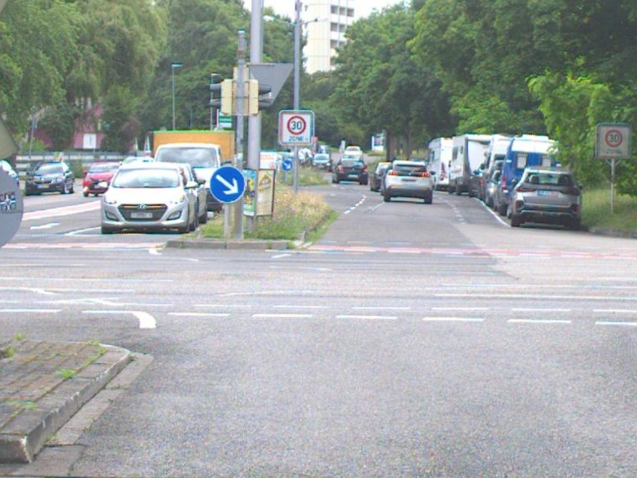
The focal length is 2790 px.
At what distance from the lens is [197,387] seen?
1718 cm

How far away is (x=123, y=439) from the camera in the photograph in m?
14.6

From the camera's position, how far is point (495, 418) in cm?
1560

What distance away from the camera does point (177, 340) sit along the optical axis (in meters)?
20.3

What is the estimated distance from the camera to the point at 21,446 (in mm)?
13700

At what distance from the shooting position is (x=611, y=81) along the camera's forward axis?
79.7 m

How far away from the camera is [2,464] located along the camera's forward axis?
1377 centimetres

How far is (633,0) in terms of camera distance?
68.8m

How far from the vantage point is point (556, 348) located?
19.7 metres
